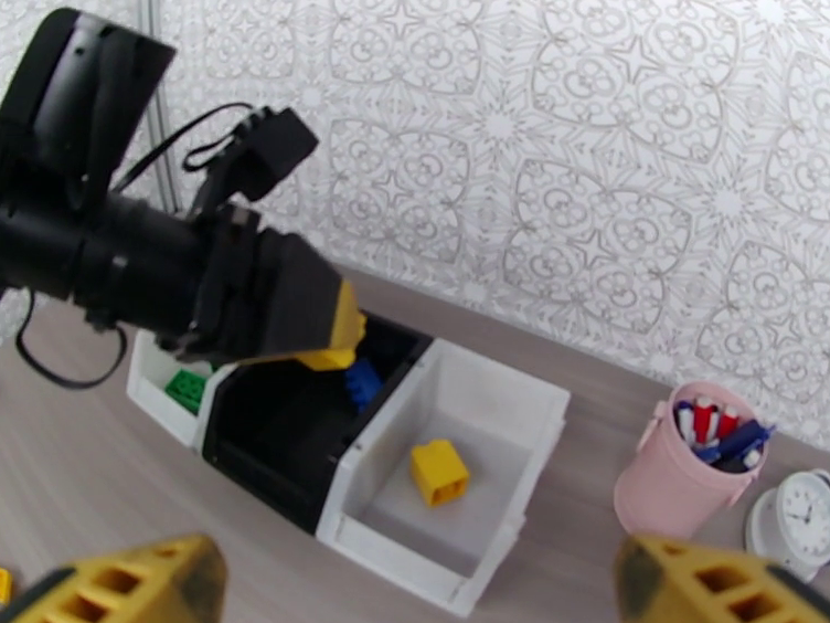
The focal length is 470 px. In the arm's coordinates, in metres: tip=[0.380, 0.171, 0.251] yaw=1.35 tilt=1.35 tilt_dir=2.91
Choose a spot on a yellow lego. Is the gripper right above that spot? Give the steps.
Yellow lego: at (439, 474)
Spot straight below the gripper: below the picture
Gap right in the picture ≈ 0.016 m
Gap up in the picture ≈ 0.157 m
Picture right, in the arm's axes = (cos(yaw), sin(yaw)) = (cos(1.35), sin(1.35)) = (0.219, 0.976)
Picture up, in the arm's axes = (-sin(yaw), cos(yaw)) = (-0.976, 0.219)
Move = gap right × picture right + gap up × picture up = 0.016 × (0.219, 0.976) + 0.157 × (-0.976, 0.219) = (-0.150, 0.050) m
Goal = tip + move = (0.380, 0.171) + (-0.150, 0.050) = (0.230, 0.221) m
Length of the move = √((-0.150)² + 0.050²) = 0.158 m
Lined up (within 0.02 m)? 0.158 ≥ 0.02, so no
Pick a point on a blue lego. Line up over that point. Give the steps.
Blue lego: at (360, 386)
Spot straight below the gripper: below the picture
Gap right in the picture ≈ -0.053 m
Gap up in the picture ≈ 0.249 m
Picture right, in the arm's axes = (cos(yaw), sin(yaw)) = (cos(1.35), sin(1.35)) = (0.219, 0.976)
Picture up, in the arm's axes = (-sin(yaw), cos(yaw)) = (-0.976, 0.219)
Move = gap right × picture right + gap up × picture up = -0.053 × (0.219, 0.976) + 0.249 × (-0.976, 0.219) = (-0.255, 0.003) m
Goal = tip + move = (0.380, 0.171) + (-0.255, 0.003) = (0.125, 0.174) m
Length of the move = √((-0.255)² + 0.003²) = 0.255 m
Already lined up (within 0.02 m)? 0.255 ≥ 0.02, so no
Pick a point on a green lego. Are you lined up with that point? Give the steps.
Green lego: at (185, 388)
Spot straight below the gripper: below the picture
Gap right in the picture ≈ -0.223 m
Gap up in the picture ≈ 0.237 m
Picture right, in the arm's axes = (cos(yaw), sin(yaw)) = (cos(1.35), sin(1.35)) = (0.219, 0.976)
Picture up, in the arm's axes = (-sin(yaw), cos(yaw)) = (-0.976, 0.219)
Move = gap right × picture right + gap up × picture up = -0.223 × (0.219, 0.976) + 0.237 × (-0.976, 0.219) = (-0.280, -0.166) m
Goal = tip + move = (0.380, 0.171) + (-0.280, -0.166) = (0.100, 0.005) m
Length of the move = √((-0.280)² + (-0.166)²) = 0.326 m
Lined up (within 0.02 m)? 0.326 ≥ 0.02, so no
